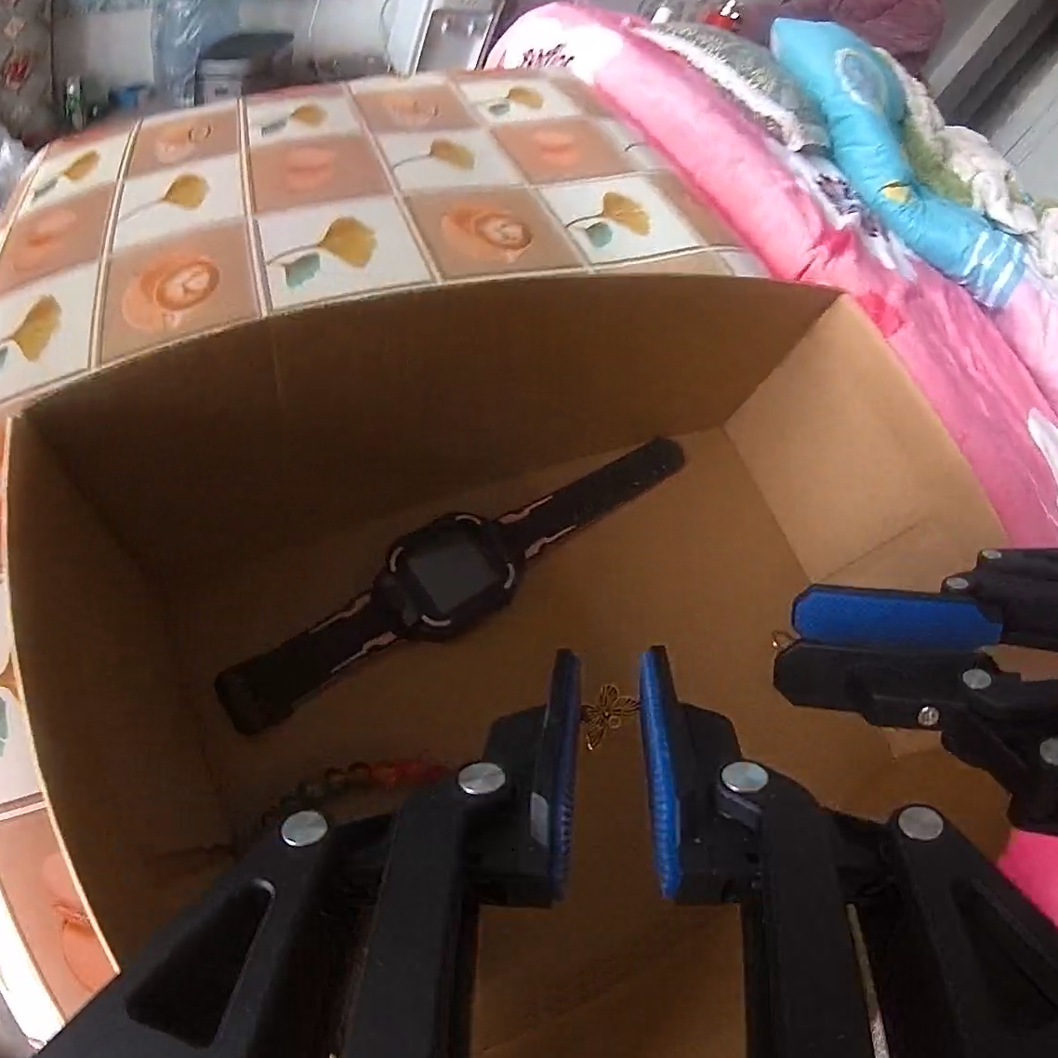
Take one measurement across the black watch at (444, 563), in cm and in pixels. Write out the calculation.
True span ~ 4.4 cm
Edge pixels: (422, 527), (479, 622)
Span in the image = sqrt((479 - 422)**2 + (622 - 527)**2) = 111 px
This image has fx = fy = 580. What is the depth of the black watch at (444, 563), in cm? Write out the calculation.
Distance from the camera = focal length * true span / span in the image = 580 * 4.4 / 111 = 23.0 cm
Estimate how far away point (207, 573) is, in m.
0.189
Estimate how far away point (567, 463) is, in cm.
26.7
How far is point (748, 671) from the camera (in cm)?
25.8
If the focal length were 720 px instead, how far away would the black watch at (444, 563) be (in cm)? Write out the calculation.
Distance from the camera = focal length * true span / span in the image = 720 * 4.4 / 111 = 28.5 cm
